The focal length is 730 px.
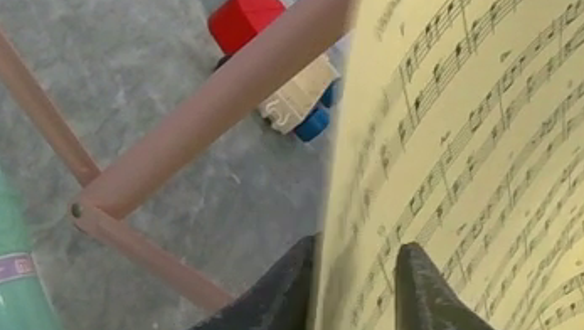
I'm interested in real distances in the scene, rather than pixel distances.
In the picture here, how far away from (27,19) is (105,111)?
6.2 centimetres

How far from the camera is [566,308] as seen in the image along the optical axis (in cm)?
28.7

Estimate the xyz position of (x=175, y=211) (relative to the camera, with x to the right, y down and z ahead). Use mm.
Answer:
(-61, 25, 407)

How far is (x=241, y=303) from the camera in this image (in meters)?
0.106

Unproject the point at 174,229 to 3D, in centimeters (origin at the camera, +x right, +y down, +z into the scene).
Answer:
(-6.1, 3.4, 39.8)

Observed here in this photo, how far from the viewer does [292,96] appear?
0.520m

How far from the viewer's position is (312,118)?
0.521 metres

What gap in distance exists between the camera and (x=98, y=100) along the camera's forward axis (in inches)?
16.17

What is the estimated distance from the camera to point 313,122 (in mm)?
520

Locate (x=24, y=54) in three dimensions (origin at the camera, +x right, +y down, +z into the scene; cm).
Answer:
(-13.4, -5.6, 39.0)

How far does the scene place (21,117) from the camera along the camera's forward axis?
1.196ft

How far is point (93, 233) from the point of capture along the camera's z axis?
0.299m

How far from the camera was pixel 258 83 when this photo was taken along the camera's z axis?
256mm
